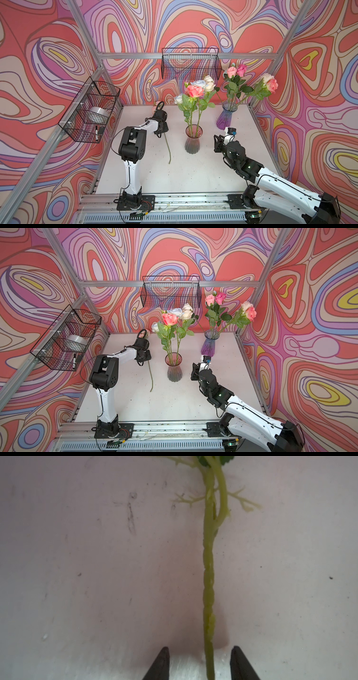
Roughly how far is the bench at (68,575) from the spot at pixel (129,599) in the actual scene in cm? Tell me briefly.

I get 3.4 cm.

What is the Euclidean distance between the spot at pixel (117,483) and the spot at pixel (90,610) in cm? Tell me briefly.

It comes to 6.8 cm.

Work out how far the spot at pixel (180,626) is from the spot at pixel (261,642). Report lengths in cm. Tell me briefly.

They're about 5.6 cm apart.

